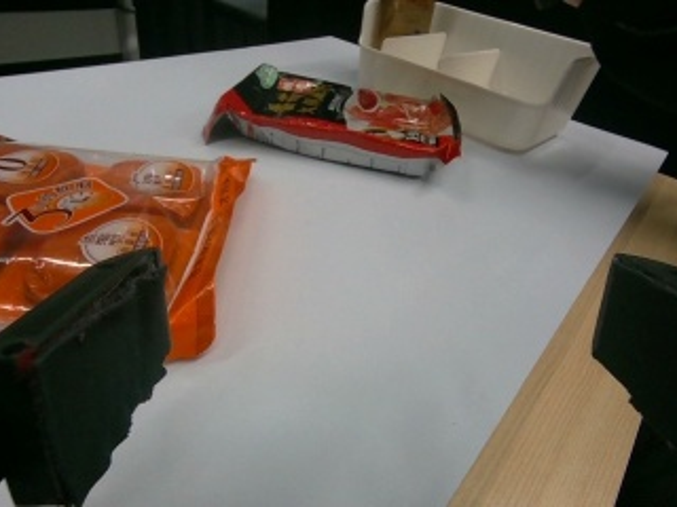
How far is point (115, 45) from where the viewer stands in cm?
171.3

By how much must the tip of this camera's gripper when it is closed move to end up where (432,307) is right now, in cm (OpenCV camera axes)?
(4.2, 2.2, 13.9)

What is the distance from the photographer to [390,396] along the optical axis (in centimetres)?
20.2

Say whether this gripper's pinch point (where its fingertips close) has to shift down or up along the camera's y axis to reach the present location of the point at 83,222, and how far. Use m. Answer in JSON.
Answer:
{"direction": "up", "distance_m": 0.023}

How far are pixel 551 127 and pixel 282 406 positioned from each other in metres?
0.407

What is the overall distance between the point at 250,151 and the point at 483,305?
22.0cm

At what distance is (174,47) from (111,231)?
2473mm

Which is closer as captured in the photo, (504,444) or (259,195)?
(504,444)

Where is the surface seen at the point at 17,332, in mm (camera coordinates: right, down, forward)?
(-42, 10, 60)

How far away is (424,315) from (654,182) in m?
0.385

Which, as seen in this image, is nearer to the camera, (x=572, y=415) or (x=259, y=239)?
(x=572, y=415)

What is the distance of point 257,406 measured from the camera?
7.39 inches

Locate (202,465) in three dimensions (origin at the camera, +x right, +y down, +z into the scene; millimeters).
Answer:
(-49, 77, 165)

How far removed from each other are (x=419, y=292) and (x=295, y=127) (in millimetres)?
175

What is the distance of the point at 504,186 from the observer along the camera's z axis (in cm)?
38.7

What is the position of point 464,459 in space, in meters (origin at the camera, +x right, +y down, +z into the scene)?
(0.050, 0.083, 0.183)

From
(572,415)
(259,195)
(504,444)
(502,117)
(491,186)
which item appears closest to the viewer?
(504,444)

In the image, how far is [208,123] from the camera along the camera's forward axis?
14.39 inches

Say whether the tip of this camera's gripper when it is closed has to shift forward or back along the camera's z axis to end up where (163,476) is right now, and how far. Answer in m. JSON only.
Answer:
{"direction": "forward", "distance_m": 0.046}

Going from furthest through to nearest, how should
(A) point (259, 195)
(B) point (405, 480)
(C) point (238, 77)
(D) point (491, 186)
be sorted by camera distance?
(C) point (238, 77), (D) point (491, 186), (A) point (259, 195), (B) point (405, 480)

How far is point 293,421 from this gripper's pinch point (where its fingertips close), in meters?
0.097

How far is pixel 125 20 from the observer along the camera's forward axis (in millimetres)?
1665

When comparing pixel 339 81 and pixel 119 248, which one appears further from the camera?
pixel 339 81

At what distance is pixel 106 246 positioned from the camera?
21.4 cm

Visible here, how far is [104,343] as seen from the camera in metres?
0.069

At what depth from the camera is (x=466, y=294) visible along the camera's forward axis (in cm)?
26.6

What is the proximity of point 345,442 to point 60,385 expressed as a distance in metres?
0.140
